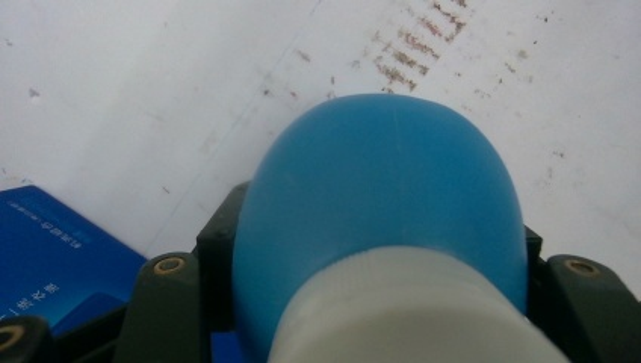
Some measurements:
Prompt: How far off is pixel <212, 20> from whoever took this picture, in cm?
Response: 20.3 centimeters

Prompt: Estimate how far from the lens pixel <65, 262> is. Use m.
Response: 0.190 meters

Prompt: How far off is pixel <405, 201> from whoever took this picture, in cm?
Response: 7.1 centimeters

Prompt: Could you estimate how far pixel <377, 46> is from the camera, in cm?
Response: 20.5 centimeters

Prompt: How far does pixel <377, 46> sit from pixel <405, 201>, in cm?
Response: 16.1 centimeters

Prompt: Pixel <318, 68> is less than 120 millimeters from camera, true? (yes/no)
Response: no

